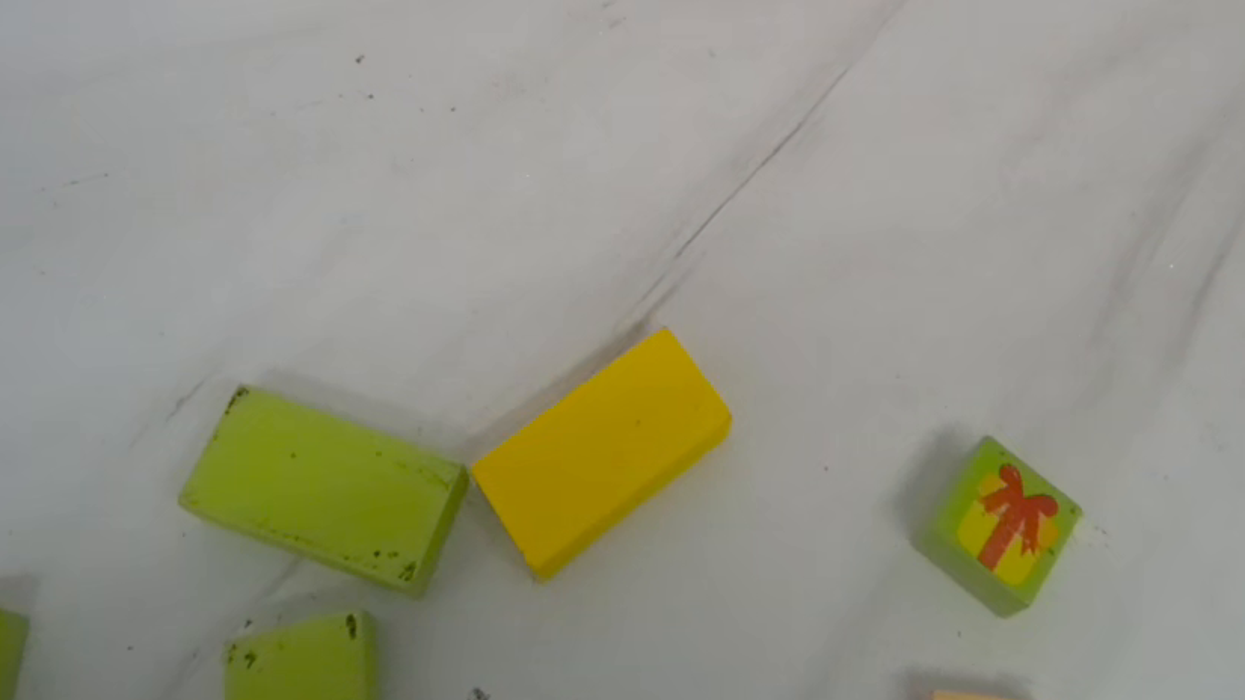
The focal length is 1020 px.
Seen from the camera, does reaching the green red-marked cube located at (x=1002, y=524) from its right put the hand between the yellow block located at (x=602, y=451) and the green red-marked cube located at (x=1002, y=524)?
No.
From the viewpoint of someone standing in front of the camera but facing away from the lens, on which side, left or right, does the yellow block located at (x=602, y=451) sit relative to the green red-marked cube located at (x=1002, y=524)?
Left.
